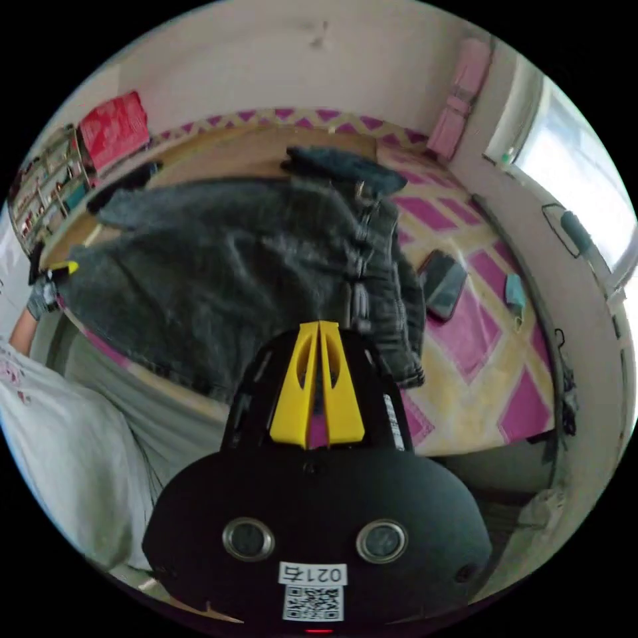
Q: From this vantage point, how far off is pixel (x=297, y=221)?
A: 43.3 cm
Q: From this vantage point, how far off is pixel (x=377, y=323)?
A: 30.8 cm
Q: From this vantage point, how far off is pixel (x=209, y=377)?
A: 27.5 cm
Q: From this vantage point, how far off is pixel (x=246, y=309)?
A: 32.3 cm
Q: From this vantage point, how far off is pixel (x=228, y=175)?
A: 58.8 cm
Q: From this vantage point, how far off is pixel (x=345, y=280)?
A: 34.5 cm
